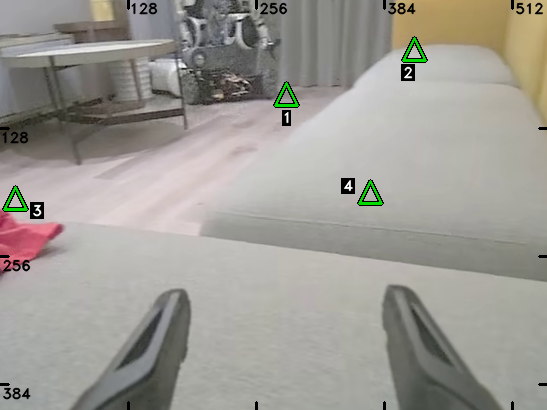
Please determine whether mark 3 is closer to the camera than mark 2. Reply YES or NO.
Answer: YES.
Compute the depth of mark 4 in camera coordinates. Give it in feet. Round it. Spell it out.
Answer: Two feet.
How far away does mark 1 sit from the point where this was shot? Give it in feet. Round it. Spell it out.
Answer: Twelve feet.
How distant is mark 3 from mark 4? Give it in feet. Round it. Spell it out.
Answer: Five feet.
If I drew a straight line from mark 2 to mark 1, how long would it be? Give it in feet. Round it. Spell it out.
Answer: Four feet.
